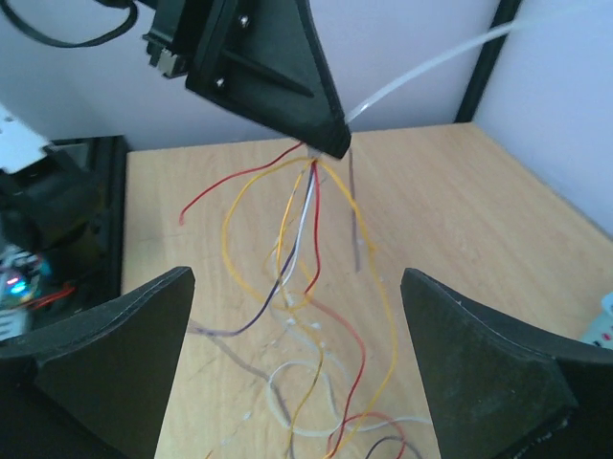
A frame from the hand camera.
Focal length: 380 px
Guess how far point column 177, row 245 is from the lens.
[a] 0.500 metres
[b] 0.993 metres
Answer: [a] 0.500 metres
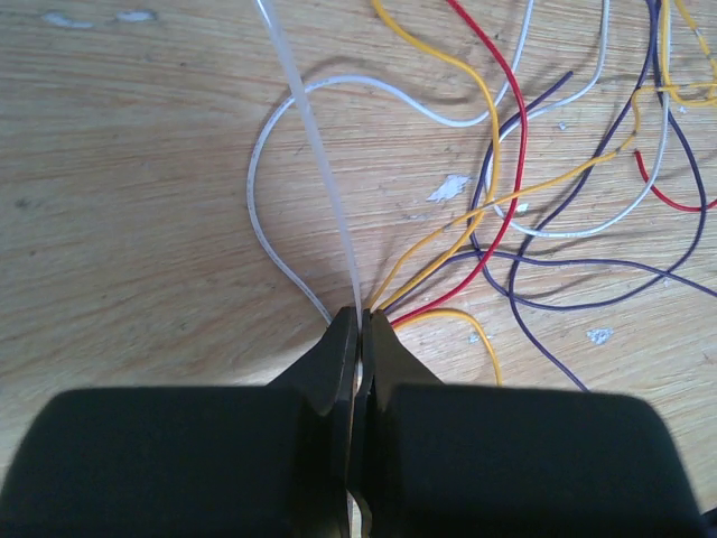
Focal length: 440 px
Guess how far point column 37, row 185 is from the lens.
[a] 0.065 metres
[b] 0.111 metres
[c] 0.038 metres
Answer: [b] 0.111 metres
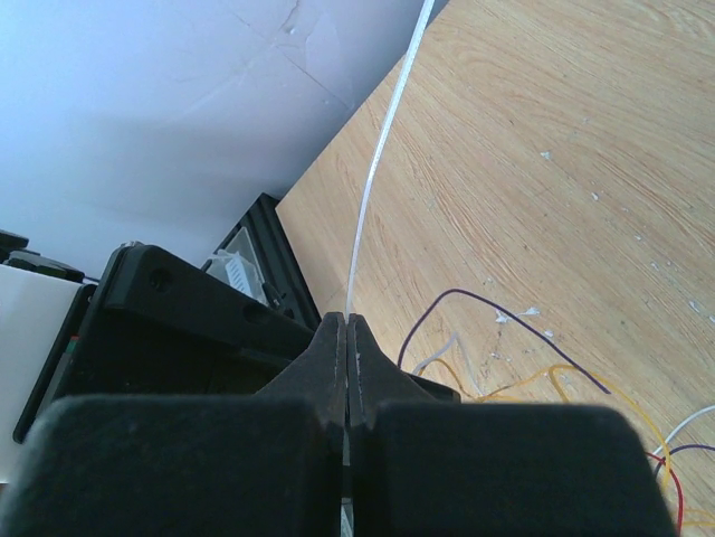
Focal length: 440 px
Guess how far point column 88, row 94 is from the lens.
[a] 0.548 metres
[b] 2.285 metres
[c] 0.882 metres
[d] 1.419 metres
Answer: [a] 0.548 metres
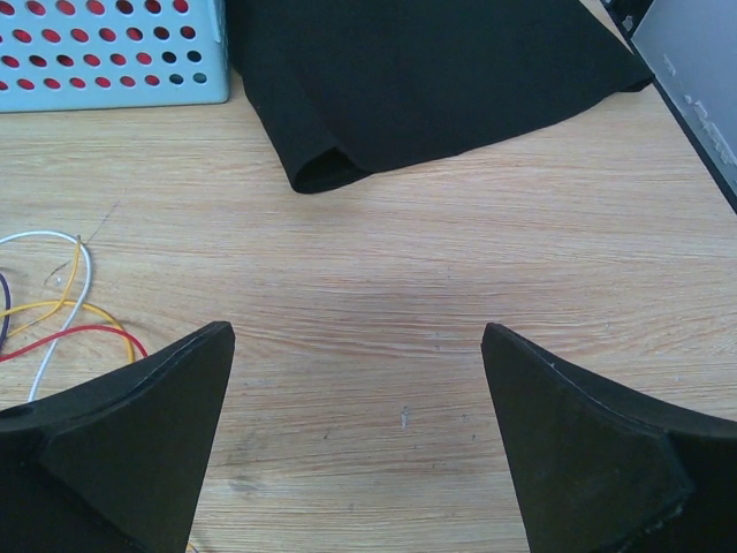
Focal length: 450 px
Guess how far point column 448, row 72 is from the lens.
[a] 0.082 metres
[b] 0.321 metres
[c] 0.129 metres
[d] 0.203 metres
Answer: [b] 0.321 metres
